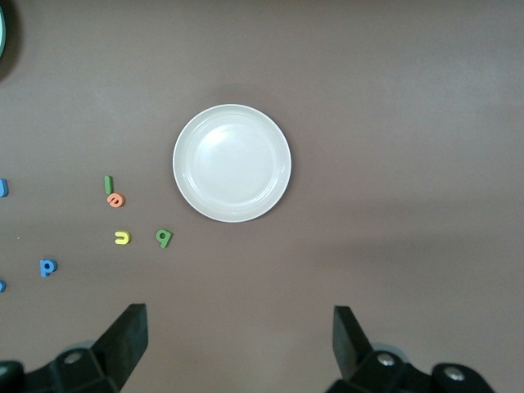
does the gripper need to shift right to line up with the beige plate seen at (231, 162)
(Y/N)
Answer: N
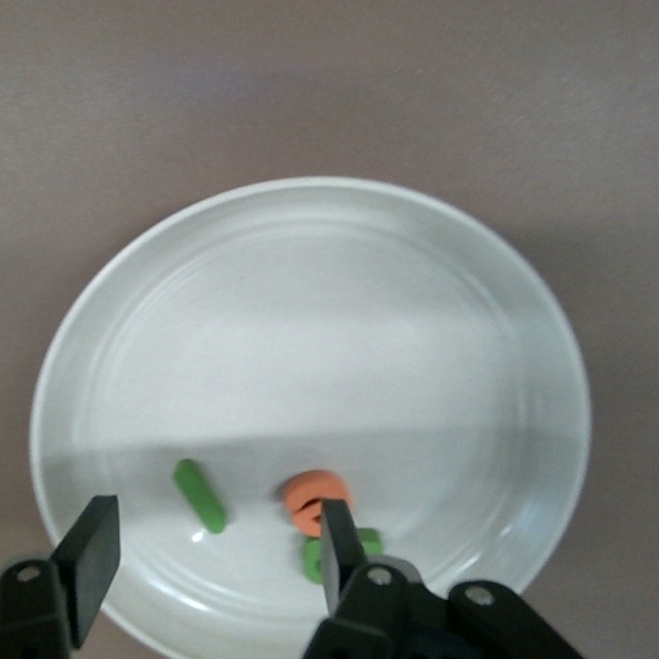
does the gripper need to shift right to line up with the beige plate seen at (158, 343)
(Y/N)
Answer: N
